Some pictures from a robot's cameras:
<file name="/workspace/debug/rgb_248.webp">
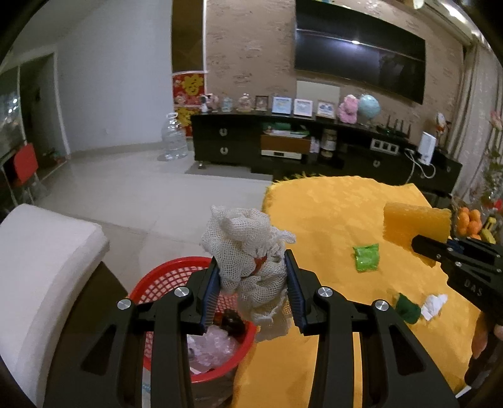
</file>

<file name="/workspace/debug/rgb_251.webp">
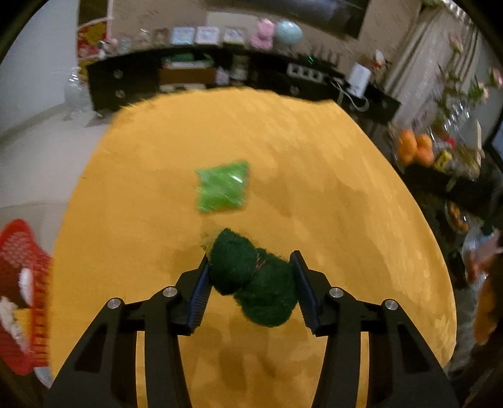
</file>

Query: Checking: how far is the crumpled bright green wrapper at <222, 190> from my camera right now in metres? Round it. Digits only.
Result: 0.20
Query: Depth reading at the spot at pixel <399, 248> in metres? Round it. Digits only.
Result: 0.21
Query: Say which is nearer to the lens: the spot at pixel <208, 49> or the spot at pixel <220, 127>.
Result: spot at pixel <220, 127>
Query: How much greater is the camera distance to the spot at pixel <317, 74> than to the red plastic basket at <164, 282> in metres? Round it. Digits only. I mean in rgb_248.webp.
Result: 0.95
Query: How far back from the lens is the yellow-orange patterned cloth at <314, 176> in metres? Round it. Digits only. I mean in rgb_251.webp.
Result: 0.26
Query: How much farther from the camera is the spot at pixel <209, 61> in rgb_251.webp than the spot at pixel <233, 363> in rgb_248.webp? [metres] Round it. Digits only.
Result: 0.76
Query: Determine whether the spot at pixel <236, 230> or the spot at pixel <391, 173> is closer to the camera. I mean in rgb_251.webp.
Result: spot at pixel <236, 230>
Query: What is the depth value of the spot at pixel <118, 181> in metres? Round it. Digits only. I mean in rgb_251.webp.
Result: 0.20
